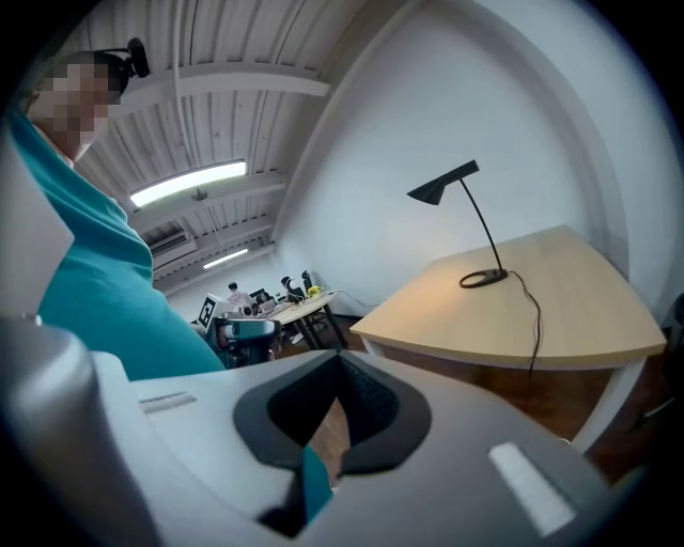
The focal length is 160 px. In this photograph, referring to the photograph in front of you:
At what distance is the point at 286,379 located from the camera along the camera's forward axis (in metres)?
0.066

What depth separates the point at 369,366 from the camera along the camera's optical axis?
84 millimetres

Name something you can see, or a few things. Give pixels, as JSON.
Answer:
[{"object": "lamp", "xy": [439, 186]}]

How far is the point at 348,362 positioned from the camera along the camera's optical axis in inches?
3.58

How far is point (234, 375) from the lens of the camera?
0.202 ft

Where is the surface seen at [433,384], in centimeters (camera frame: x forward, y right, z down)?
(6.3, 4.4, 5.5)

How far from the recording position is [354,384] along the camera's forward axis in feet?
0.279

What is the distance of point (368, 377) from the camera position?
0.247 feet

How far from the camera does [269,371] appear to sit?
71 mm

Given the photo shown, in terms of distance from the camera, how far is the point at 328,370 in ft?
0.298

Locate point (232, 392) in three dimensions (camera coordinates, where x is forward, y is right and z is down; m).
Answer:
(0.050, -0.046, 0.051)
